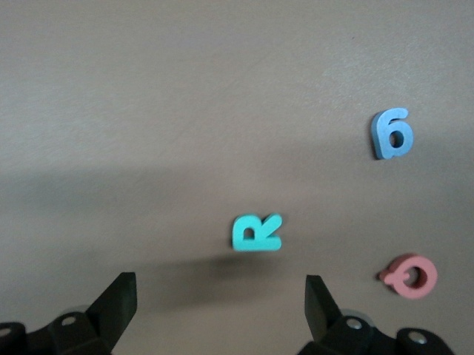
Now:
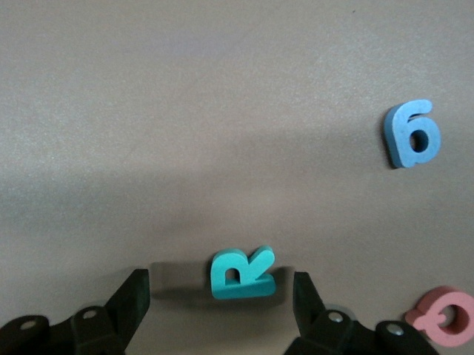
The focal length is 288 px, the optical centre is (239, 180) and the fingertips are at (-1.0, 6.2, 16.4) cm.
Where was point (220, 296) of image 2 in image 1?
[238, 249]
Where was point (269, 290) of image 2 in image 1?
[276, 246]
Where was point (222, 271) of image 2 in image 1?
[241, 229]
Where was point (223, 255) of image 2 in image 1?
[243, 218]
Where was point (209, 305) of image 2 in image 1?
[228, 258]
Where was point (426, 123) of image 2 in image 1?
[403, 126]
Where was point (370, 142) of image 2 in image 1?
[360, 138]
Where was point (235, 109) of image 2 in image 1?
[258, 107]
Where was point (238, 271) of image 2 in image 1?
[253, 231]
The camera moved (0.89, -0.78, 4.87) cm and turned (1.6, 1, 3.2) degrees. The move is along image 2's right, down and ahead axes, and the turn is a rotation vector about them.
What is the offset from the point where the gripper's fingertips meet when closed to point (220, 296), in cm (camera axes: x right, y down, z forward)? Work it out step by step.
In image 1: (238, 249)
Lens distortion: small
Corrected for the turn = (238, 249) rotated by (-1.6, -1, -3.2) degrees = (237, 258)
Shift in y = 258 - 296 = -38 px
Pixels from centre = 258 - 180 = 78 px
Depth = (focal length * move down - pixels from centre * move ahead) / shift = (288 * (-0.78) - 78 * 4.87) / (-38) = (-224.64 - 379.86) / (-38) = -604.5 / (-38) = 15.9 cm
Right of the camera = (x - centre x) * depth / focal length = (220 - 239) * 15.9 / 288 = -1.0 cm
Down from the camera = (y - centre y) * depth / focal length = (296 - 180) * 15.9 / 288 = 6.4 cm
Offset = (right, down, depth) - fingertips = (-1.0, 6.4, 15.9) - (-1.0, 6.2, 16.4) = (0.0, 0.2, -0.5) cm
Between the fingers? yes
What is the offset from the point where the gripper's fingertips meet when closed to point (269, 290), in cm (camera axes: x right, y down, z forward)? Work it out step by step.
In image 1: (276, 246)
Lens distortion: small
Corrected for the turn = (276, 246) rotated by (-1.6, -1, -3.2) degrees = (275, 252)
Shift in y = 252 - 290 = -38 px
Pixels from centre = 252 - 180 = 72 px
Depth = (focal length * move down - pixels from centre * move ahead) / shift = (288 * (-0.78) - 72 * 4.87) / (-38) = (-224.64 - 350.64) / (-38) = -575.28 / (-38) = 15.1 cm
Right of the camera = (x - centre x) * depth / focal length = (269 - 239) * 15.1 / 288 = 1.6 cm
Down from the camera = (y - centre y) * depth / focal length = (290 - 180) * 15.1 / 288 = 5.8 cm
Offset = (right, down, depth) - fingertips = (1.6, 5.8, 15.1) - (-1.0, 6.2, 16.4) = (2.6, -0.4, -1.3) cm
Between the fingers? maybe
